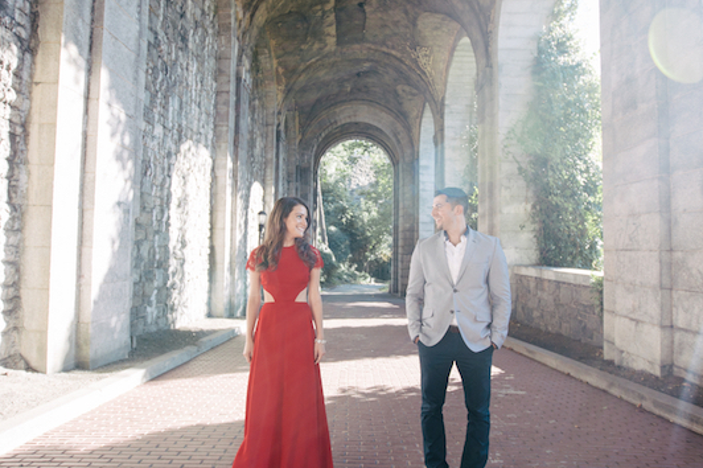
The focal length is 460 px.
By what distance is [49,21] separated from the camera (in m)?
4.71

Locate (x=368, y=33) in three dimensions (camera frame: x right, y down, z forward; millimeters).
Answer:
(539, -6449, 15221)

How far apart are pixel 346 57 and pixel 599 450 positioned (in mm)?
15884

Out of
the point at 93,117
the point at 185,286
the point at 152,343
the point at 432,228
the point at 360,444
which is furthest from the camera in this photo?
the point at 432,228

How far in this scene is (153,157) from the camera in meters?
7.07

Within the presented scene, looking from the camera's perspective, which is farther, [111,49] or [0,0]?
[111,49]

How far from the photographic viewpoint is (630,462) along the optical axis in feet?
9.49

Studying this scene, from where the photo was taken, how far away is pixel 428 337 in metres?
2.44

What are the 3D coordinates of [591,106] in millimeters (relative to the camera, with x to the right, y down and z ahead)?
(4426, -2341, 8592)

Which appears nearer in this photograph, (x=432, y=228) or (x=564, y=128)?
(x=564, y=128)

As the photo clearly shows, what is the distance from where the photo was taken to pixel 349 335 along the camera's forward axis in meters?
8.56

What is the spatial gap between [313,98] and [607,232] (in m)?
16.0

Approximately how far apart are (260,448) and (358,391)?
250 cm

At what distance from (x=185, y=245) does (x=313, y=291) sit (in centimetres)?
660

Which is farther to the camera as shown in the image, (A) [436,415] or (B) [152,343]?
(B) [152,343]

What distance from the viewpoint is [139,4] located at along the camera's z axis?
242 inches

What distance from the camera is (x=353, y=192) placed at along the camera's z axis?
52.3m

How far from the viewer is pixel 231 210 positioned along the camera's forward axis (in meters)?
10.5

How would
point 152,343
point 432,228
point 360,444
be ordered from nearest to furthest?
point 360,444 → point 152,343 → point 432,228

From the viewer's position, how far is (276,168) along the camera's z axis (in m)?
15.8

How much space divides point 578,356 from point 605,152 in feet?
8.38

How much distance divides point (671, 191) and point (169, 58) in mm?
7184

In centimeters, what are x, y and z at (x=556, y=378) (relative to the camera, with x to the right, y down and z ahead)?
(230, 162, 508)
